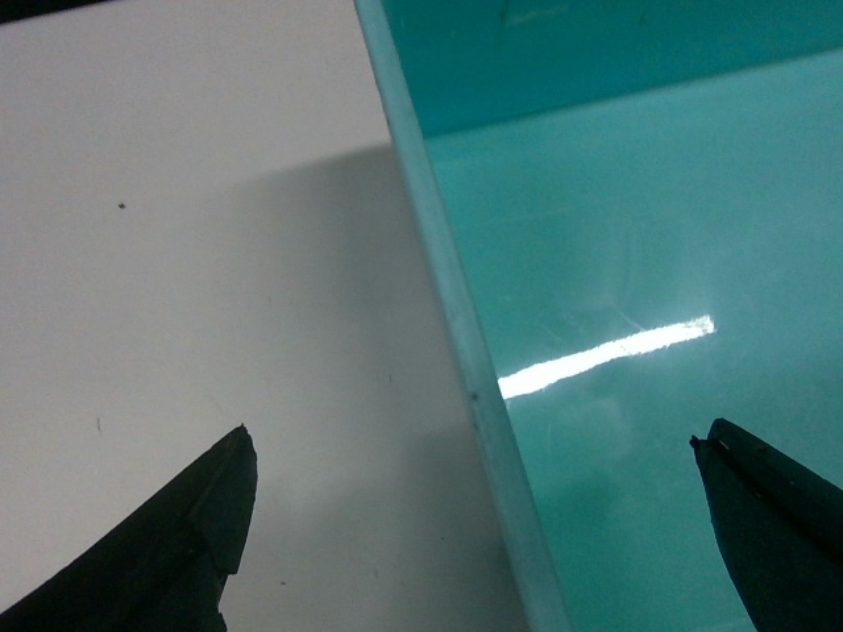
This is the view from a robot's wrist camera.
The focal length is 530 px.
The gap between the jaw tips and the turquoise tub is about 13.2cm.
